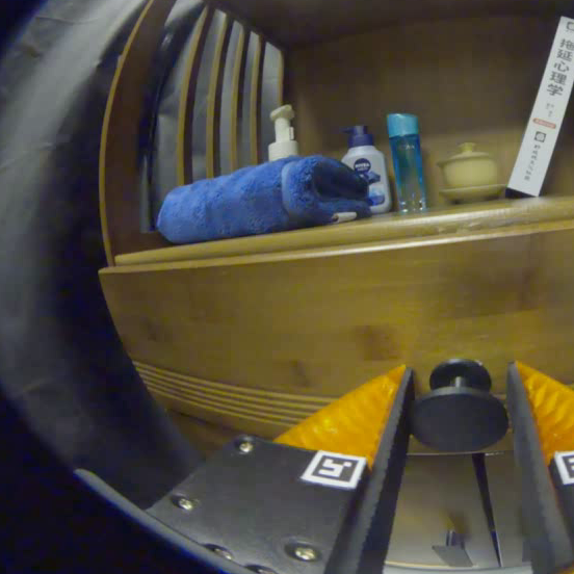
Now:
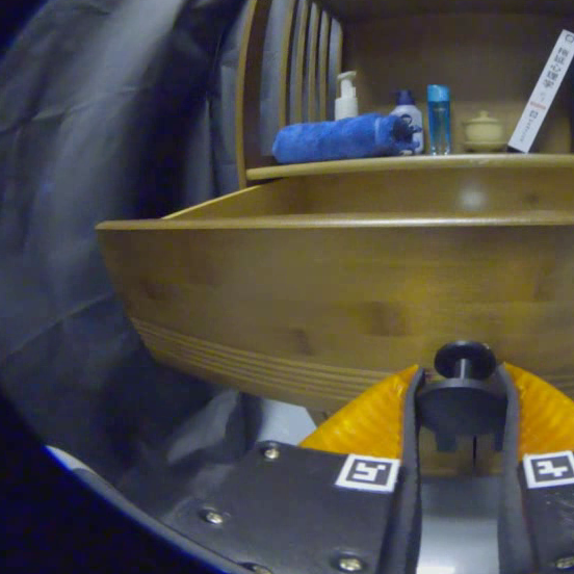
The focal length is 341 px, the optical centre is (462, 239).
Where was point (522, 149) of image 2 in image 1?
[528, 191]
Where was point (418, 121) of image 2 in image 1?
[379, 166]
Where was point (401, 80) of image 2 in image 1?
[362, 116]
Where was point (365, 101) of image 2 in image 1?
[311, 145]
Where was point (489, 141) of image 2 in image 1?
[479, 186]
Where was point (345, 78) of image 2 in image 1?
[279, 116]
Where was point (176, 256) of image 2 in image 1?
moved
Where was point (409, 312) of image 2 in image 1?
moved
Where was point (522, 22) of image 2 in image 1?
[508, 27]
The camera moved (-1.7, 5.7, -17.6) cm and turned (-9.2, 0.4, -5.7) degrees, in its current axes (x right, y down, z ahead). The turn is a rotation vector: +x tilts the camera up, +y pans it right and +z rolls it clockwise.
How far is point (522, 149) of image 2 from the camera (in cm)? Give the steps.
Same point in image 1: (528, 191)
Lens distortion: too large to triangulate
Depth by eye ~ 49.5 cm
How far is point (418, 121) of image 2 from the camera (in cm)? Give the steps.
Same point in image 1: (379, 166)
Lens distortion: too large to triangulate
Depth by eye ~ 58.3 cm
